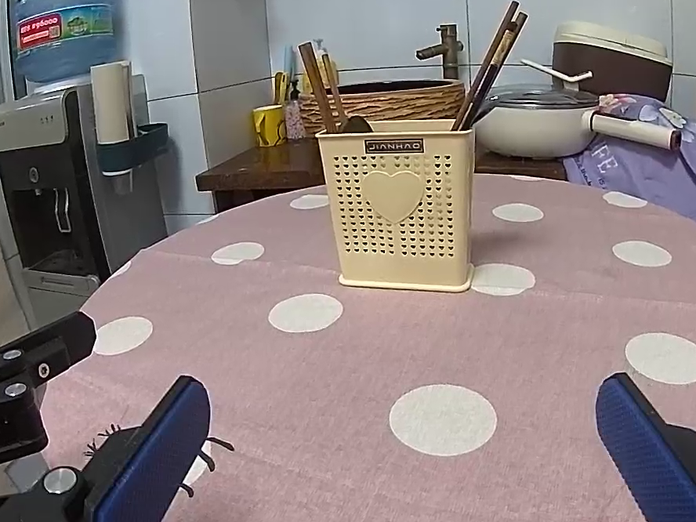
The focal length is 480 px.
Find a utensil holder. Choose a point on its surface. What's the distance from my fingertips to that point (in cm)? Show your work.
Where the fingertips would meet: pixel (404, 371), depth ≈ 12.9 cm
Utensil holder: pixel (399, 183), depth ≈ 43.2 cm
Ahead = object depth - fingertip depth = 43.2 - 12.9 = 30.3 cm
Right of the fingertips ≈ -0.2 cm
Down from the fingertips ≈ -8.6 cm
Distance = sqrt(ahead^2 + right^2 + down^2) = sqrt(30.3^2 + (-0.2)^2 + (-8.6)^2) = 31.5 cm
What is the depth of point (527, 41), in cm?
122.6
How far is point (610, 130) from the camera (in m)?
0.84
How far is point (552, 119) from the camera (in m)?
0.86
